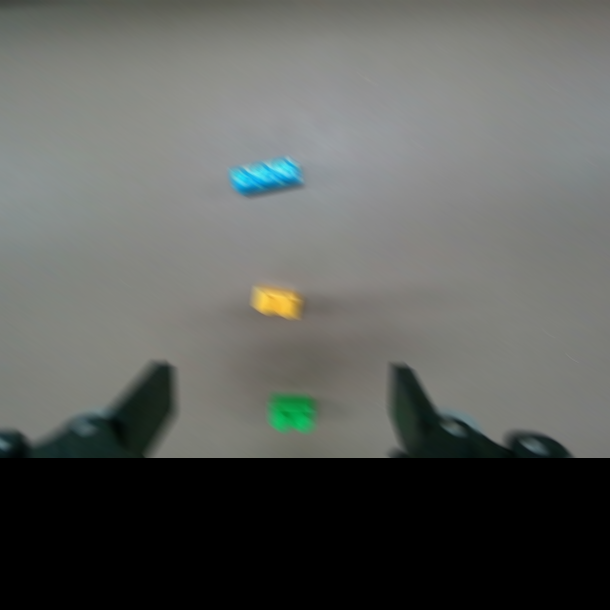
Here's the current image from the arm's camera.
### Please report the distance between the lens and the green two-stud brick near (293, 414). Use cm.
The green two-stud brick near (293, 414) sits about 55.1 centimeters away.

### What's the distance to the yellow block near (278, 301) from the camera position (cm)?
54.3 centimeters, roughly.

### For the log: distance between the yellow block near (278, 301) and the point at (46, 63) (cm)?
Best guess: 52.1 centimeters.

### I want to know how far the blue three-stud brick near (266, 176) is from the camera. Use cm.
It's about 53.4 centimeters away.

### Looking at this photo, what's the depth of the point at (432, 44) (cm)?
Maybe 55.7 centimeters.

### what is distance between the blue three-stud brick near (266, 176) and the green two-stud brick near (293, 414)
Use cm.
Roughly 35.6 centimeters in a straight line.

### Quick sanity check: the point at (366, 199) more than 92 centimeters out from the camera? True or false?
false

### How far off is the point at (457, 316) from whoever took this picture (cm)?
The camera is 58.1 centimeters from the point at (457, 316).

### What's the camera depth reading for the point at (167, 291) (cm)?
The depth is 59.2 centimeters.

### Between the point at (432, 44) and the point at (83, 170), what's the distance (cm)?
It's about 57.8 centimeters.

